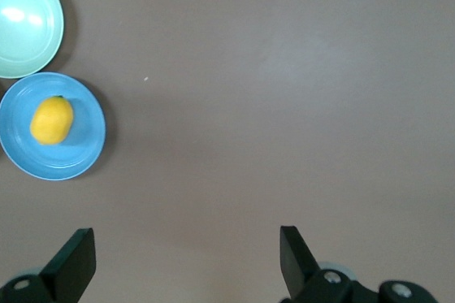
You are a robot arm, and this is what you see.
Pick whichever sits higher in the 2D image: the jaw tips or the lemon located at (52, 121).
the lemon located at (52, 121)

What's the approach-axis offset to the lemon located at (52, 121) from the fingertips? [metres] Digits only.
0.366

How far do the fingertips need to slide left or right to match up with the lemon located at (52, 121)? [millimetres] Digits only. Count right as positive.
-247

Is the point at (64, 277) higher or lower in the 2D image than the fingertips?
lower

